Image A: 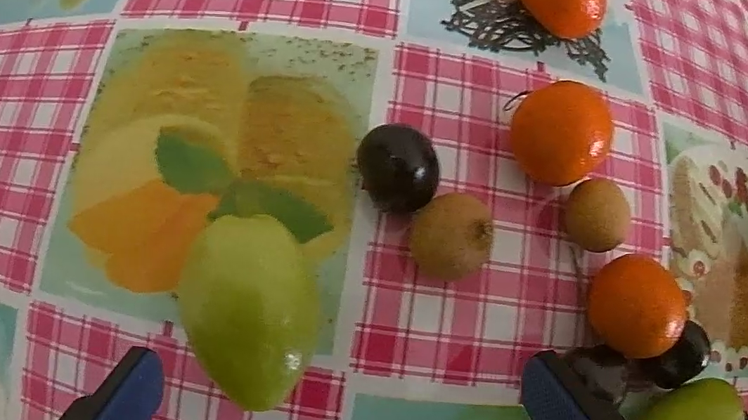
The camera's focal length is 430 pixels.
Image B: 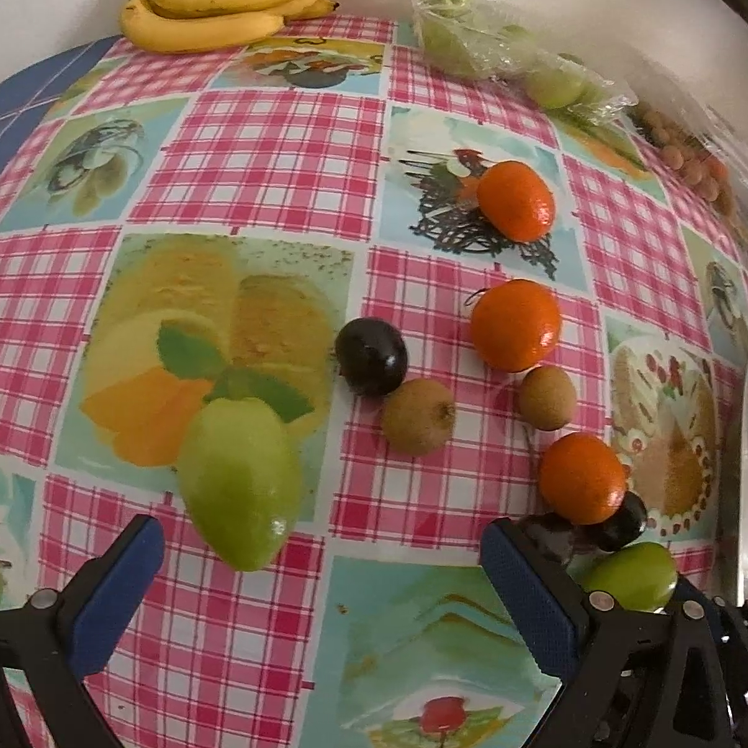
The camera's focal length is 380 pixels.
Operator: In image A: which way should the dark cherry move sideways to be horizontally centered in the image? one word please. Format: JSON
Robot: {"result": "left"}
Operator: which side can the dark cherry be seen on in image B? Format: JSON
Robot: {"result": "right"}
